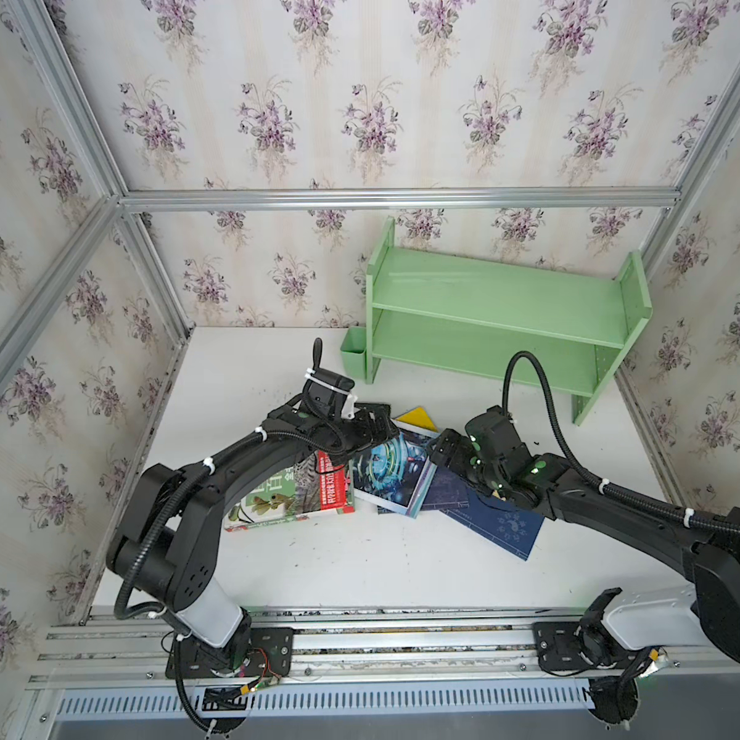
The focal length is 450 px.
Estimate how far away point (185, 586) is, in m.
0.45
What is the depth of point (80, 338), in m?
0.88
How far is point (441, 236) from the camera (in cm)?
111.0
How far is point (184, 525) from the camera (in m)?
0.45
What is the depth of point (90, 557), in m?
0.88
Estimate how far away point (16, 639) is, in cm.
69.8
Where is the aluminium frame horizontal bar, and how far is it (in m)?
(308, 199), 1.011 m
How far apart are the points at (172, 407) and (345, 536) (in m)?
0.54
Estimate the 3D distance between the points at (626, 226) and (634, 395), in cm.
42.4
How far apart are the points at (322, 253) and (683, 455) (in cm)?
96.7
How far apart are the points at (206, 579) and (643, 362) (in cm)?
111.7
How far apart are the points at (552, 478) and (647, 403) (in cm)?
69.5
